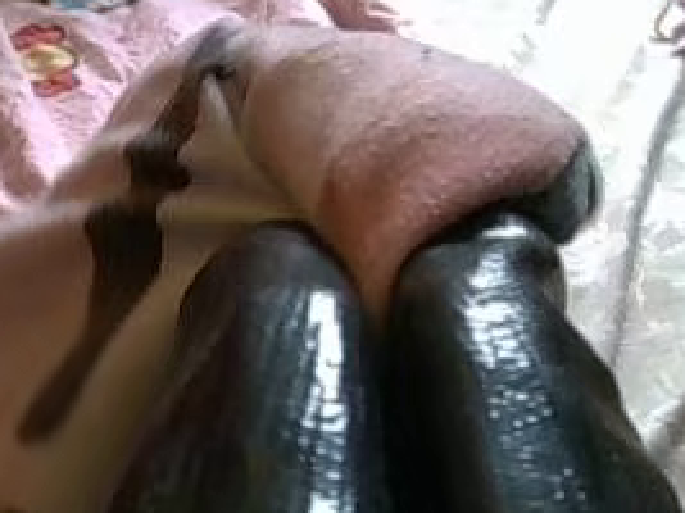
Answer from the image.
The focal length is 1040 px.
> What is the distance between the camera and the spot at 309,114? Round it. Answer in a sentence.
Its depth is about 10 cm.
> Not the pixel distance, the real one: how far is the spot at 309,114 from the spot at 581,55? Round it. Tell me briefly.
Around 98 cm.
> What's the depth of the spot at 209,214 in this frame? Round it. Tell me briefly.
11 cm.
